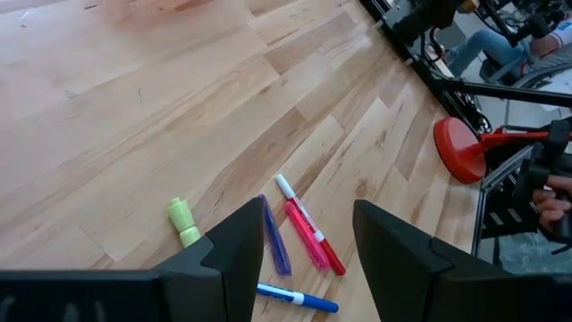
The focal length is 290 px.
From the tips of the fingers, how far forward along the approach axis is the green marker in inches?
Along the tool axis, the green marker sits beyond the tool tip by 4.9 inches.
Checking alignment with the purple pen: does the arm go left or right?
The purple pen lies to the gripper's left.
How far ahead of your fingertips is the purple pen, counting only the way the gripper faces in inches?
The along-axis distance from the fingertips to the purple pen works out to 6.2 inches.
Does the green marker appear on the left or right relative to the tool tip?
The green marker lies to the gripper's left.
